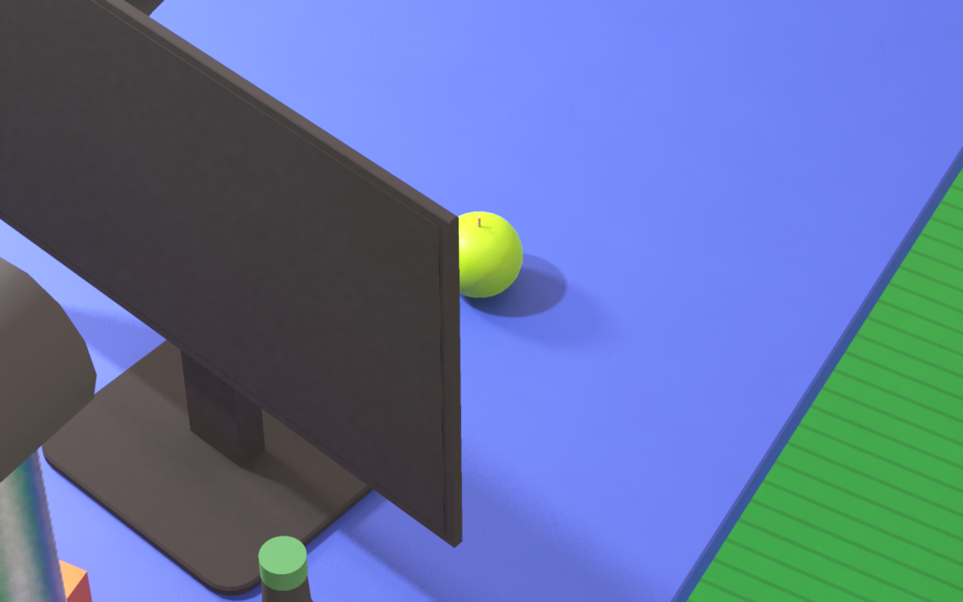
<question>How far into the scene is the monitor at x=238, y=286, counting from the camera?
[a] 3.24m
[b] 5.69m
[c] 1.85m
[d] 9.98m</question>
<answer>c</answer>
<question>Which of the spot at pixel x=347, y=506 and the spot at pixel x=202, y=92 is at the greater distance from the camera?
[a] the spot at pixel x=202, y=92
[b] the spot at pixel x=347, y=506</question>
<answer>b</answer>
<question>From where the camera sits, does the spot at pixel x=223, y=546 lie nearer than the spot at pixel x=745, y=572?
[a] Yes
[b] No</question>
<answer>a</answer>
